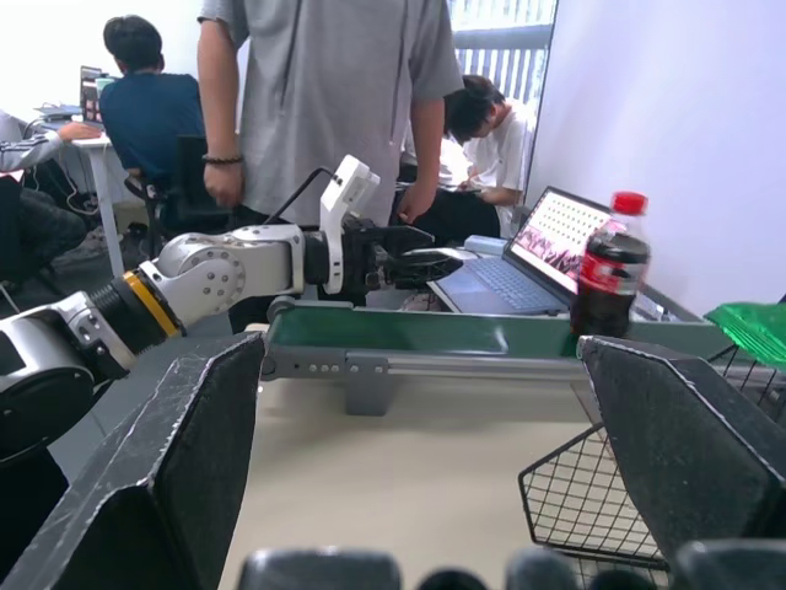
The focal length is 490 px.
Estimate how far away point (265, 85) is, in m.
0.927
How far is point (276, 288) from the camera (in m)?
0.428
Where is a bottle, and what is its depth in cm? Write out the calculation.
Location: (615, 261)
Opposite edges: (584, 258), (643, 274)
Size in the image = √((643 − 584)² + (274 − 258)²) = 61 px
Real size ≈ 5.5 cm
Distance from the camera = focal length × real size ÷ size in the image = 490 × 5.5 ÷ 61 = 44.2 cm
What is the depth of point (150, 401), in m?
0.070
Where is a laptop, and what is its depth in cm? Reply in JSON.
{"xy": [531, 282], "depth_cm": 115.4}
